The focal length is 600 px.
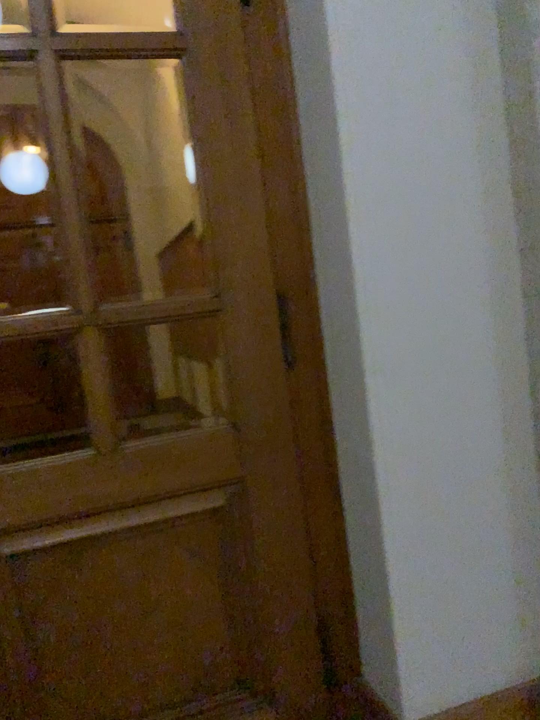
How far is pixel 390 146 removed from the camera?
1.55m

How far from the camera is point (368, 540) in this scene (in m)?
1.65

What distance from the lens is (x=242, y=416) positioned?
1.72 meters

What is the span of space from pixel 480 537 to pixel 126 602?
1.00 meters

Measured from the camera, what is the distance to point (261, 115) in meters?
1.71

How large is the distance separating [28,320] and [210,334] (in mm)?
475

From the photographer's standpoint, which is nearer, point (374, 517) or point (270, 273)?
point (374, 517)

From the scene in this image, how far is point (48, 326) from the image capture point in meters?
1.53

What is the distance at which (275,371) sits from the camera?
1.75m

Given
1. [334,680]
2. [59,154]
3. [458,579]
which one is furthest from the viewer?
[334,680]

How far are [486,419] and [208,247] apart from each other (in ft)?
3.00

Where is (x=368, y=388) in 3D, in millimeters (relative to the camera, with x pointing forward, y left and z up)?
(1561, -258, -93)

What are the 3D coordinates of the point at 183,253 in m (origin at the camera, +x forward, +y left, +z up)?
(1.66, 0.24, 0.27)

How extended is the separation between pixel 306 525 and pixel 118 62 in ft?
4.60

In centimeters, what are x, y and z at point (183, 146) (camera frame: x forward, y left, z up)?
(165, 23, 56)

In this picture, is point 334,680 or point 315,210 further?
point 334,680

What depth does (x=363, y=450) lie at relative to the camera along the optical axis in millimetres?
1602

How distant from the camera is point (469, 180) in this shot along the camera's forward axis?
5.34ft

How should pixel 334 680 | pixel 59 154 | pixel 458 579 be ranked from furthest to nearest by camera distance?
pixel 334 680 → pixel 458 579 → pixel 59 154

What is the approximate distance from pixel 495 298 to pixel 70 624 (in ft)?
4.76

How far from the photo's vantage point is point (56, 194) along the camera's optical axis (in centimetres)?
154

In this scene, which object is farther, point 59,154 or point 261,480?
point 261,480

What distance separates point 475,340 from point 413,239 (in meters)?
0.33
